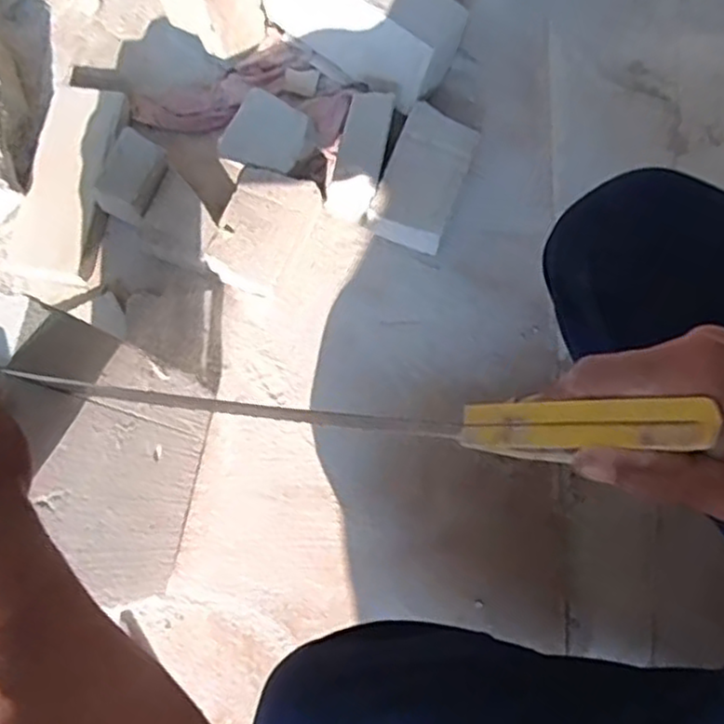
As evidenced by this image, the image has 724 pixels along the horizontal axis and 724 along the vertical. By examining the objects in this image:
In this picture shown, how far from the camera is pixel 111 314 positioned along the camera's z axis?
699 millimetres

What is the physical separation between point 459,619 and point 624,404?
0.401 meters

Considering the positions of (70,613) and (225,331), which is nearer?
(70,613)

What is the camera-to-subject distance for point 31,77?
74.9cm

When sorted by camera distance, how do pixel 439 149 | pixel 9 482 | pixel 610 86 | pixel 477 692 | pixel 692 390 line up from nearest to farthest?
pixel 692 390 → pixel 9 482 → pixel 477 692 → pixel 439 149 → pixel 610 86

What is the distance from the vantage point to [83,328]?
0.476 m

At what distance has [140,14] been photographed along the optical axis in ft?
2.494

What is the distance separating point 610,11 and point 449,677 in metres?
0.712

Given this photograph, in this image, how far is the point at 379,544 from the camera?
663 millimetres

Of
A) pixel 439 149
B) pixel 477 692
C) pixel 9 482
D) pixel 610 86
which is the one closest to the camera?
pixel 9 482

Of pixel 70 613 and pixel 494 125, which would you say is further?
pixel 494 125

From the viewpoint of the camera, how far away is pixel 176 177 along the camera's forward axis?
677mm

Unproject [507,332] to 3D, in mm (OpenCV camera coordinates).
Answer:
(142, -29, 696)

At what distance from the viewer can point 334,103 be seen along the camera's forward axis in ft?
2.354

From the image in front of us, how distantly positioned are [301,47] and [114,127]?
20.6 cm

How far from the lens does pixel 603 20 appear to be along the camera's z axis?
783mm

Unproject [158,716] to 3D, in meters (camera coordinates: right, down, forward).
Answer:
(-0.081, 0.140, 0.283)

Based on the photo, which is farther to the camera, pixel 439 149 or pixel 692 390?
pixel 439 149

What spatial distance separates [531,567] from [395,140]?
1.432 feet

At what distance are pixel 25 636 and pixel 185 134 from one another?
1.836 ft

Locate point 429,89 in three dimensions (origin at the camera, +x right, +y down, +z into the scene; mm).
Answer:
(66, -265, 696)

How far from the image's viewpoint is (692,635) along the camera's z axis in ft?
2.134

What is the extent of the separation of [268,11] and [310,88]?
85 millimetres
